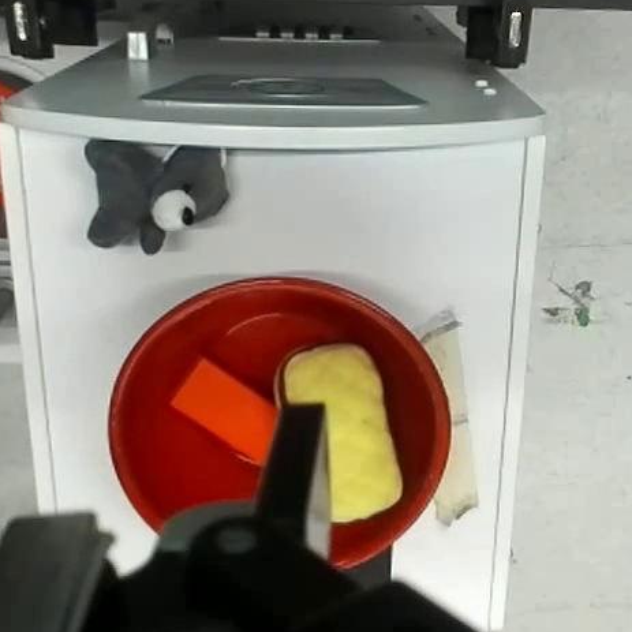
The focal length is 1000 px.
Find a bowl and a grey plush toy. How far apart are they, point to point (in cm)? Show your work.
Bowl: at (246, 322), depth: about 50.5 cm
Grey plush toy: at (168, 193), depth: about 44.2 cm
Difference in the image plane: about 6.1 cm
Depth difference = 50.5 - 44.2 = 6.3 cm
Straight-line distance = sqrt(difference in the image plane^2 + depth difference^2) = sqrt(6.1^2 + 6.3^2) = 8.8 cm
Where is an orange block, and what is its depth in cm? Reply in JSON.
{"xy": [216, 401], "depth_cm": 49.5}
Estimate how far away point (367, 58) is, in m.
0.641
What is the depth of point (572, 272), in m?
1.364
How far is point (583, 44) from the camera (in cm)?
124.8
